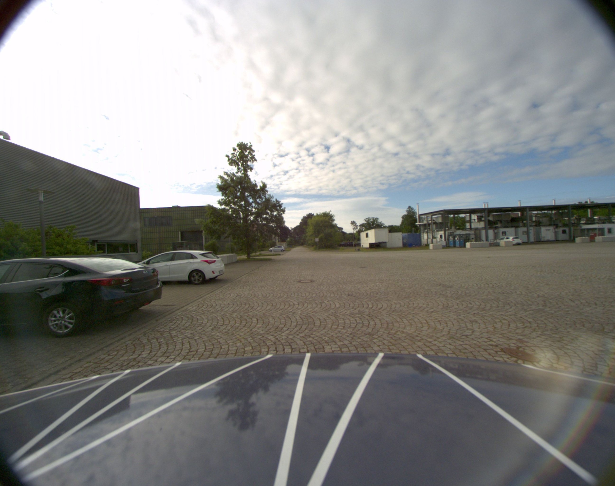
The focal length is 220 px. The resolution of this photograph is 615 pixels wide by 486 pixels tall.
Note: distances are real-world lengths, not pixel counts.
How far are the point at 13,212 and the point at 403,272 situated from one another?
24741 millimetres

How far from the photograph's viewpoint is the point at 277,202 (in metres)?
24.9

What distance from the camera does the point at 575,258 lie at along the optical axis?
15.0 m

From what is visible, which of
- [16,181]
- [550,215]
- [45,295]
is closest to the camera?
[45,295]

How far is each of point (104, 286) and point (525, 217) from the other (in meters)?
60.4

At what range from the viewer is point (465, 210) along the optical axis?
3943 centimetres

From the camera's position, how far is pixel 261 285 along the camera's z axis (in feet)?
31.6

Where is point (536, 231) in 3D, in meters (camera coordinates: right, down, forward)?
(44.33, -2.73, 41.99)

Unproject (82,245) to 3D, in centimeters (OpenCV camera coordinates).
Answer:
(-1231, 4, 1177)

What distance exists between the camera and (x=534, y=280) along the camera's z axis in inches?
339

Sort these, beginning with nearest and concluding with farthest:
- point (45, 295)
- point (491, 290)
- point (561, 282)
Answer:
point (45, 295) → point (491, 290) → point (561, 282)

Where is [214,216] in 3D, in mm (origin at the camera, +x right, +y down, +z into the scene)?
(-9293, -2867, 21283)

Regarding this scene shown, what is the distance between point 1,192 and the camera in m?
13.1

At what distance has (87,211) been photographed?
60.4ft

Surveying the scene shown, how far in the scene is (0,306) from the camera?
3.73 m

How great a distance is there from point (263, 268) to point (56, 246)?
444 inches

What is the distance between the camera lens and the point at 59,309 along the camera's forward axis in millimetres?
4048

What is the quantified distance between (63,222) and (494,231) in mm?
60015

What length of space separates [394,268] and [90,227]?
83.2 ft

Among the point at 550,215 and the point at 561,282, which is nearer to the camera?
the point at 561,282

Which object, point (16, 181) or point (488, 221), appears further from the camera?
point (488, 221)

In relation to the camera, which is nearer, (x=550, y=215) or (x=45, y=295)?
(x=45, y=295)

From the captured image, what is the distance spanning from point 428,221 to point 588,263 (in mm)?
34752
